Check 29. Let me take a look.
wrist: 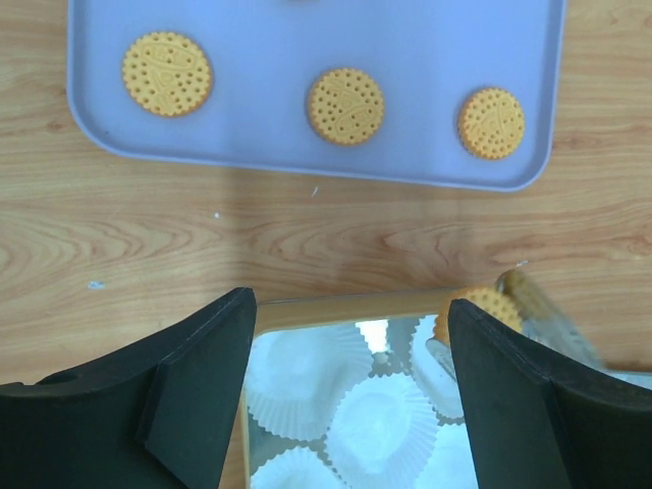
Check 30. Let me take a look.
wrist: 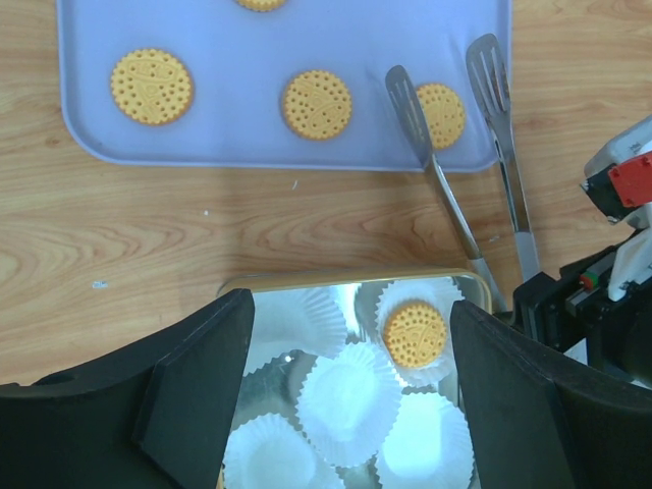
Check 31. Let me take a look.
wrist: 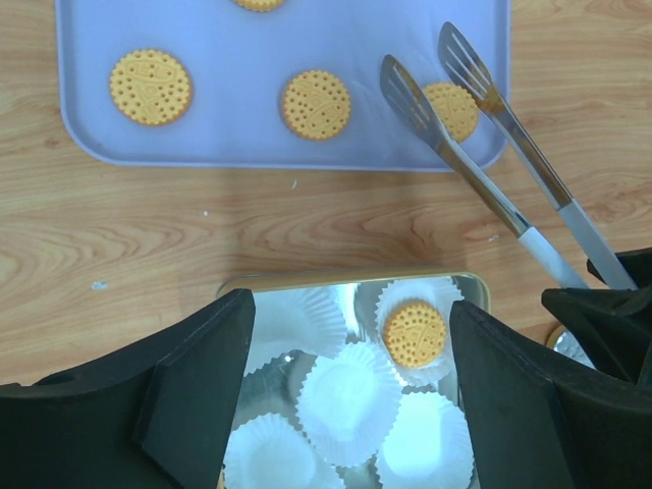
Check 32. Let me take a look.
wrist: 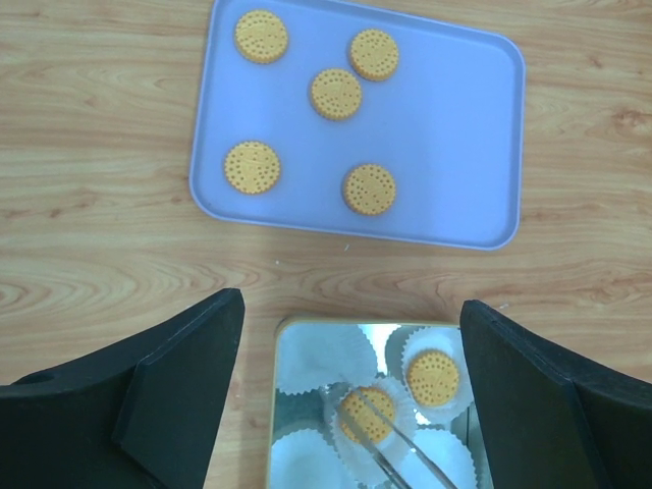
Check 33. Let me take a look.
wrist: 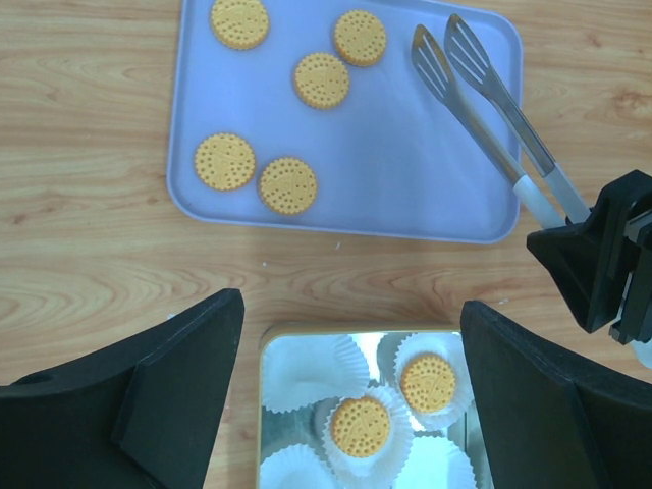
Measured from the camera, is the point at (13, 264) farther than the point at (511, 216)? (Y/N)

N

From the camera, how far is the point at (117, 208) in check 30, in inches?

11.7 inches

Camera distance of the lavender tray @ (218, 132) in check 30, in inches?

11.9 inches

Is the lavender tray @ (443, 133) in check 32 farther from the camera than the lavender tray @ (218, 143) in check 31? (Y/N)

Y

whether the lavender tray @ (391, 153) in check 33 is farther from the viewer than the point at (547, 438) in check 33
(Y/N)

Y

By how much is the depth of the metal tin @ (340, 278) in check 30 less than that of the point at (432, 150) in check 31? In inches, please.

2.1 inches

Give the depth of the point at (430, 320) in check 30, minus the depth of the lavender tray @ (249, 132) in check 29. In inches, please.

1.8 inches

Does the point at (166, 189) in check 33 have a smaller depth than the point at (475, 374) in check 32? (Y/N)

N

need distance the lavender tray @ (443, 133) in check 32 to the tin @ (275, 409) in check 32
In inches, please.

11.7 inches

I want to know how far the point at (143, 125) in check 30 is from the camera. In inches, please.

11.5 inches

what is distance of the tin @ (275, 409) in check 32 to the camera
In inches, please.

14.4 inches

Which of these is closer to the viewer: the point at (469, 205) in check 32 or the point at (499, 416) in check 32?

The point at (499, 416) in check 32

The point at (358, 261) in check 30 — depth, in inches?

13.0 inches

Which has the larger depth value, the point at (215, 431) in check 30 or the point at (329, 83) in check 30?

The point at (329, 83) in check 30

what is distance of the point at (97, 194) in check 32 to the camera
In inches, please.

15.1 inches

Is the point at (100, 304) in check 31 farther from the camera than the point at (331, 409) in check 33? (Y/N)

N

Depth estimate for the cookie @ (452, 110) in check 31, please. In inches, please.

12.8 inches

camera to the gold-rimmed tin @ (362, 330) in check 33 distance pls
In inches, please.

14.0 inches

